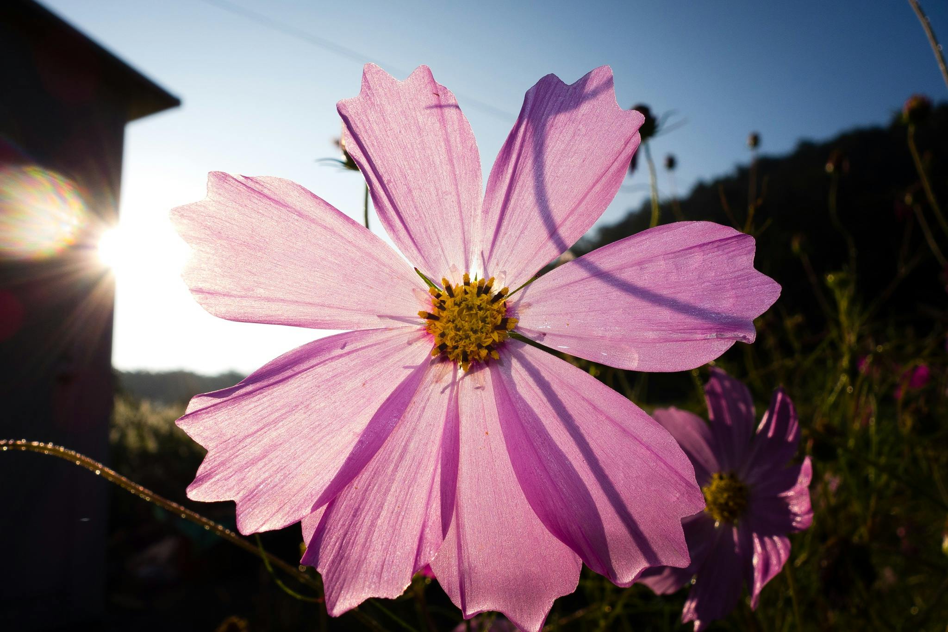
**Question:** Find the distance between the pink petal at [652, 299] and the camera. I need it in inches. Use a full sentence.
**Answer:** The pink petal at [652, 299] sits 3.2 inches from the camera.

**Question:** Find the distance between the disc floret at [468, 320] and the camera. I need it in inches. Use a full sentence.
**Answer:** The disc floret at [468, 320] sits 4.0 inches from the camera.

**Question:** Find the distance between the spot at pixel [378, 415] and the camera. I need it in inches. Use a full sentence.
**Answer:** The spot at pixel [378, 415] sits 3.5 inches from the camera.

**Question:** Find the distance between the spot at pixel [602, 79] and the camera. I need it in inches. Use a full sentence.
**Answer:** The spot at pixel [602, 79] sits 3.2 inches from the camera.

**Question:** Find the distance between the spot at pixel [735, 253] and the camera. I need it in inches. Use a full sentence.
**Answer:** The spot at pixel [735, 253] sits 3.1 inches from the camera.

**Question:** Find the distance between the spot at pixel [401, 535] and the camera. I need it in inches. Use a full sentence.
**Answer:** The spot at pixel [401, 535] sits 3.3 inches from the camera.

